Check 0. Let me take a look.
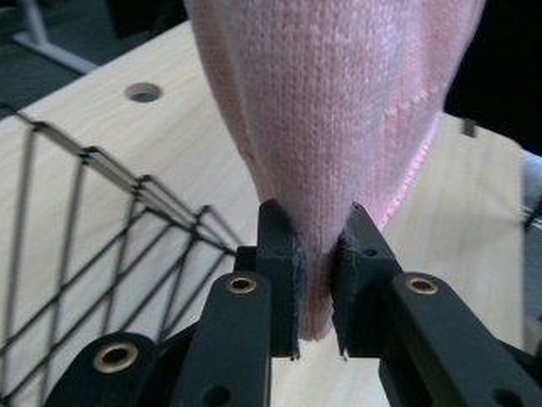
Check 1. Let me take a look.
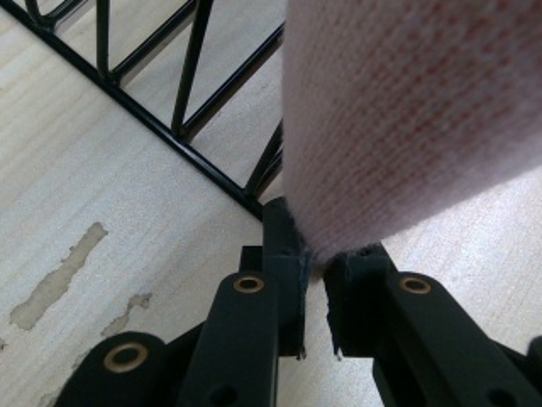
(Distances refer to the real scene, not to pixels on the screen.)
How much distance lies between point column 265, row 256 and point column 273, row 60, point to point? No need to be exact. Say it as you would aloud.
nine centimetres
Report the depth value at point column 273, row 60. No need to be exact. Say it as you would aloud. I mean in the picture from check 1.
fourteen centimetres
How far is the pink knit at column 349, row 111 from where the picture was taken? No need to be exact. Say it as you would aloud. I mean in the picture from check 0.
seven centimetres
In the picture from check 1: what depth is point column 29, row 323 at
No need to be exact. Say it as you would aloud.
twelve centimetres
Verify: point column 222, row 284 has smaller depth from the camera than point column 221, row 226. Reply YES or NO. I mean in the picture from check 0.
YES
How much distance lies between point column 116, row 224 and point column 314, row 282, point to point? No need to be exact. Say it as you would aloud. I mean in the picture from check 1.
seven centimetres
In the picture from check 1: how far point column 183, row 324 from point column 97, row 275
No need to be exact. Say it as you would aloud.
three centimetres
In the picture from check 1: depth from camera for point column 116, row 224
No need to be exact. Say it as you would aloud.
twelve centimetres
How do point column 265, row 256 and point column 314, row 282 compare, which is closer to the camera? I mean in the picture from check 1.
point column 265, row 256
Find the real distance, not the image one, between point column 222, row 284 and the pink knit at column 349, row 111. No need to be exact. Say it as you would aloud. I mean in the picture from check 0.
four centimetres
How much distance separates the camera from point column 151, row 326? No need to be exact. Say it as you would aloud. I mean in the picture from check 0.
thirty centimetres
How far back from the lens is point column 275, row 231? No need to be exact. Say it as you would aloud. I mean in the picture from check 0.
nine centimetres
